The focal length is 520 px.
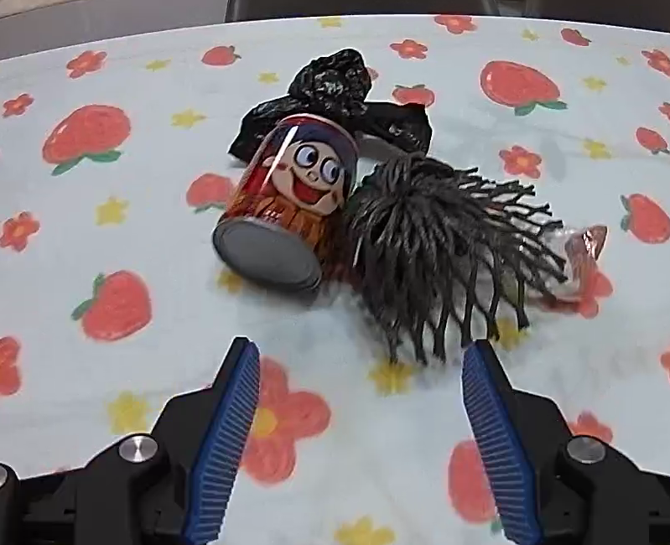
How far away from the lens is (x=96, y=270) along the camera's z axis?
0.31 meters

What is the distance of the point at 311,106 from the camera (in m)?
0.34

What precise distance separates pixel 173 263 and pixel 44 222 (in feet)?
0.37

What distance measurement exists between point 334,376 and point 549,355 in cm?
12.5

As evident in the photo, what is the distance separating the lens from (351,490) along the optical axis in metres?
0.24

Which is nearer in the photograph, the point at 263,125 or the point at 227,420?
the point at 227,420

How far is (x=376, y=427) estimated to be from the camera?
0.850 feet

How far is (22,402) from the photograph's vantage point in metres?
0.26

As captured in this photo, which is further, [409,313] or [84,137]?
[84,137]

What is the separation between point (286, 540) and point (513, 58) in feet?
1.46

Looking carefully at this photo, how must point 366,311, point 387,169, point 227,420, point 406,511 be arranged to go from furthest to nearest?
1. point 366,311
2. point 387,169
3. point 406,511
4. point 227,420

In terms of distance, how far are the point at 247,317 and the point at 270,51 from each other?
0.27 metres

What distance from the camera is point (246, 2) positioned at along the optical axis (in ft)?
2.48

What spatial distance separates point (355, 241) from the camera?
25.5cm

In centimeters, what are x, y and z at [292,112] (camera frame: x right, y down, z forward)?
(-2.9, -10.7, 33.5)

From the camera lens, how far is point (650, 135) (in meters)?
0.39

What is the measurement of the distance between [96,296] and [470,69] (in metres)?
0.36

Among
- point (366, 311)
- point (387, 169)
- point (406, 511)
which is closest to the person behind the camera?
point (406, 511)

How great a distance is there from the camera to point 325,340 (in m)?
0.29

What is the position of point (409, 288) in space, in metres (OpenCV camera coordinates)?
(0.036, 0.008, 0.247)

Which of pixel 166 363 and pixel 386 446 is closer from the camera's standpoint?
pixel 386 446

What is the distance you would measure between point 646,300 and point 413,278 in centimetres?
18.0

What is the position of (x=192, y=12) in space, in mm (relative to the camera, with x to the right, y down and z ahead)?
(-591, -1035, 1844)
